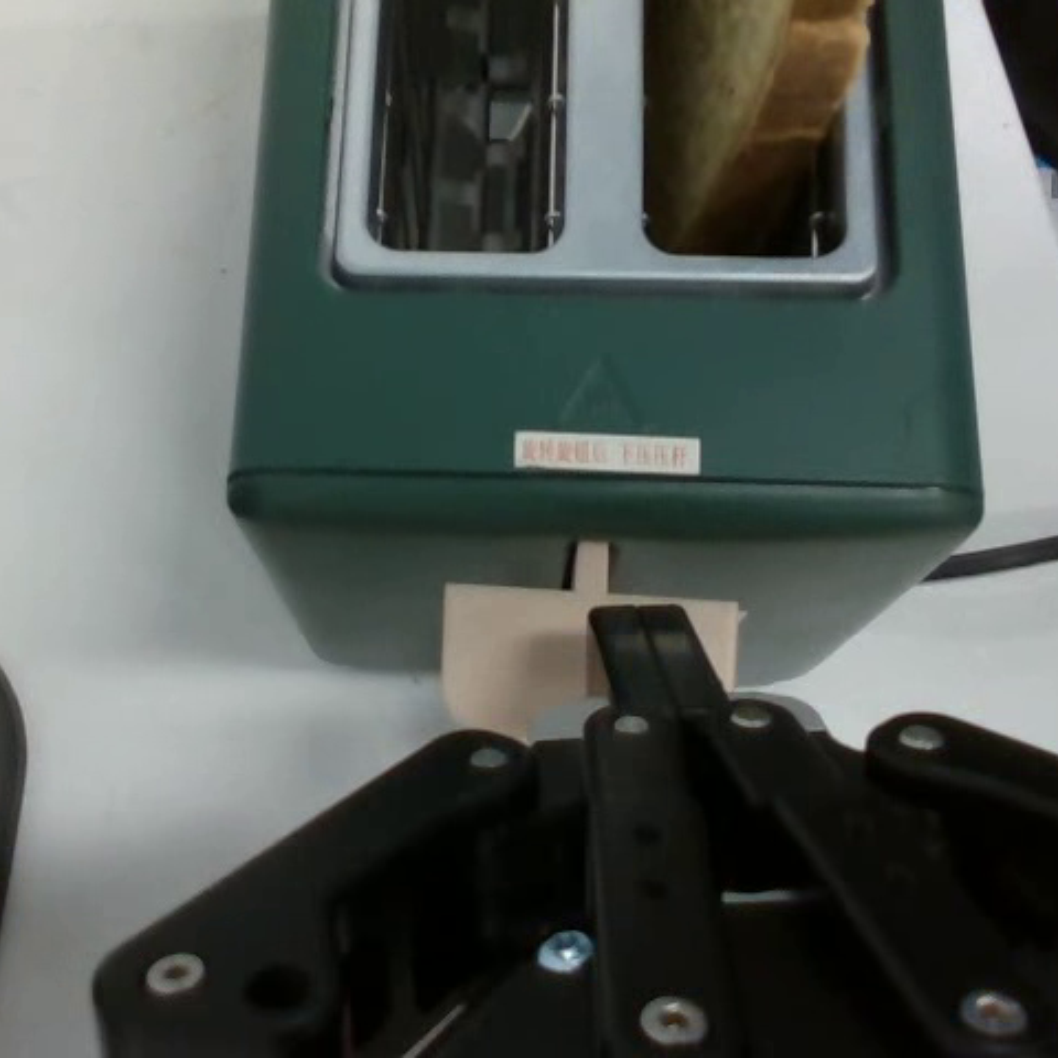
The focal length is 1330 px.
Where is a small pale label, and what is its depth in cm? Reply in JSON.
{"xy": [607, 452], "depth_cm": 22.0}
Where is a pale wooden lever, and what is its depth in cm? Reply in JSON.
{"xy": [519, 655], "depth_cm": 22.4}
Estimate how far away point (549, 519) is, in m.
0.221
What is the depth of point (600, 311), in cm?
22.7
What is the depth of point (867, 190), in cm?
23.2
